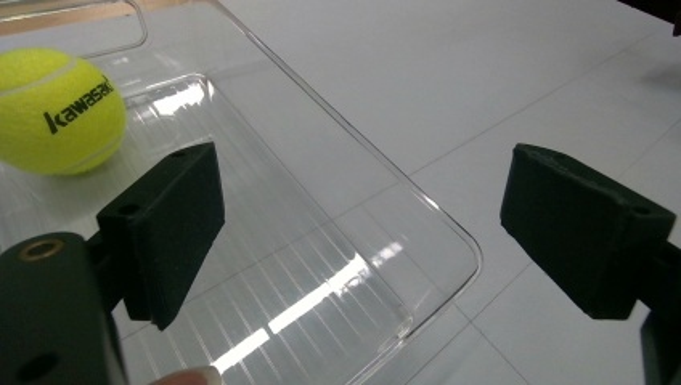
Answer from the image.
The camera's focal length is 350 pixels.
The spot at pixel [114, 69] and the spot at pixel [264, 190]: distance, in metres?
0.175 m
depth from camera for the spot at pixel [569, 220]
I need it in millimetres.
77 mm
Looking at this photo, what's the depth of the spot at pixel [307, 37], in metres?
0.343 m
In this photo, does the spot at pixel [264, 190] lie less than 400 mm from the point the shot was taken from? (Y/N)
Y
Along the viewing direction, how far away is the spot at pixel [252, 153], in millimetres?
237 mm
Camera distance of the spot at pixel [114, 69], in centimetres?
27.7 cm
